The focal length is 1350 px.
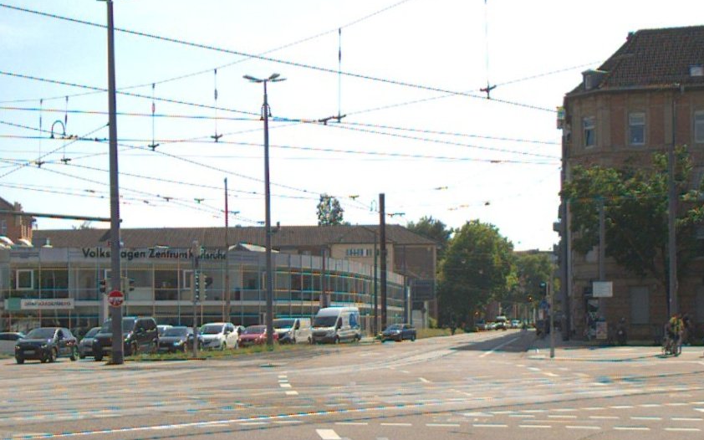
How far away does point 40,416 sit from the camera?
74.0 ft

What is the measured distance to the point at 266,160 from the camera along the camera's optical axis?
73948mm

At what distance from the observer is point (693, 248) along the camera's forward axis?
81.0 metres

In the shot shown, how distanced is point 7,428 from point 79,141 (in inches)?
403

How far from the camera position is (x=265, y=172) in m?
74.0

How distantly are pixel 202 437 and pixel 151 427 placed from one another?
2.02m

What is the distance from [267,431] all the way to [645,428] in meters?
5.64

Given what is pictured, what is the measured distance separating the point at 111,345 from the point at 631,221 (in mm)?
33313

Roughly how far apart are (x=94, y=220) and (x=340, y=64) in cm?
2542

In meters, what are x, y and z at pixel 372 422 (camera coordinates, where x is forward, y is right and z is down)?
(20.45, 0.31, 2.93)

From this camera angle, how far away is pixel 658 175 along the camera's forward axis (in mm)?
76376

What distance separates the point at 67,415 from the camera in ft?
73.5

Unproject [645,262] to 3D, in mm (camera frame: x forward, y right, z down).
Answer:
(81157, 17230, 2438)

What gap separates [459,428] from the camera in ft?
64.5

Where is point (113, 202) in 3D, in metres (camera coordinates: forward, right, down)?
(51.78, -9.22, -0.69)

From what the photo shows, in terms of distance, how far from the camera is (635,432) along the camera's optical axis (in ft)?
63.8

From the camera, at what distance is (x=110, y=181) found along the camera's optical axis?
51624mm

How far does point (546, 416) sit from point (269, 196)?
52951 mm
